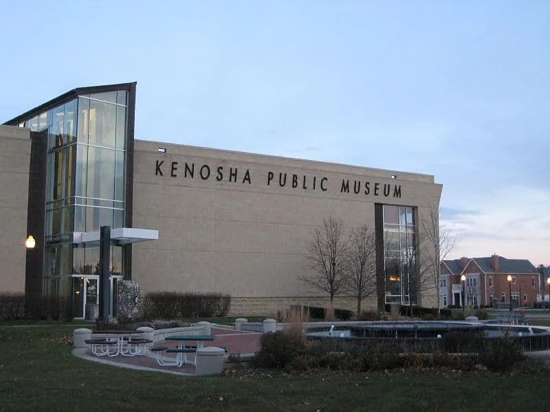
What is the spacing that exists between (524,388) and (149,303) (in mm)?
28637

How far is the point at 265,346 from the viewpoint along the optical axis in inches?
591

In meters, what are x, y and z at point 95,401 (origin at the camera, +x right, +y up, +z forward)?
(-2.80, -3.06, 10.55)

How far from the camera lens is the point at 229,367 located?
48.9ft

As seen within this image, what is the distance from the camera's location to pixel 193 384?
40.2 feet

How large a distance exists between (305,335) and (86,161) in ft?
78.4

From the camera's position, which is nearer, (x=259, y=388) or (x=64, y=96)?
(x=259, y=388)

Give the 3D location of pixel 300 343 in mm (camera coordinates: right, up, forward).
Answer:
(583, -3120, 15266)

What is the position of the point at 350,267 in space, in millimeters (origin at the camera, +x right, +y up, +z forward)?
(5120, -4185, 45875)

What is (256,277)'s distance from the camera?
4428 centimetres

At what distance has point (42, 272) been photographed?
37.6m

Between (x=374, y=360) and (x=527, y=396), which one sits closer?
(x=527, y=396)

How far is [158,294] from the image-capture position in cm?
3747

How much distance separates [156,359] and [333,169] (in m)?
32.9

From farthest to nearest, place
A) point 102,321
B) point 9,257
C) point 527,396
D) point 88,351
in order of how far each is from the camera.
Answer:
point 9,257
point 102,321
point 88,351
point 527,396

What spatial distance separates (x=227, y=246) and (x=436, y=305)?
59.0ft

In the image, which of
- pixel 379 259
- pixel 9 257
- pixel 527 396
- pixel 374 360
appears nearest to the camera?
pixel 527 396

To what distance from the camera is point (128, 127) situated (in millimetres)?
39156

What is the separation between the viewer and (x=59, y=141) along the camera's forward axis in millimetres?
38188

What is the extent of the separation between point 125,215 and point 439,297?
24584mm

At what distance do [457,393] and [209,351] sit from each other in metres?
5.49

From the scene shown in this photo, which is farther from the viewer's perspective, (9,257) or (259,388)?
(9,257)

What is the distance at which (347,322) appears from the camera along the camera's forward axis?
3284 cm
